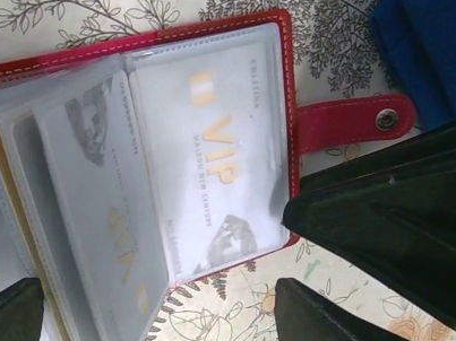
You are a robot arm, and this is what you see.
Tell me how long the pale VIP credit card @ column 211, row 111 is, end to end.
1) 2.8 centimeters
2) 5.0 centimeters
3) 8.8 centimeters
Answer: 3) 8.8 centimeters
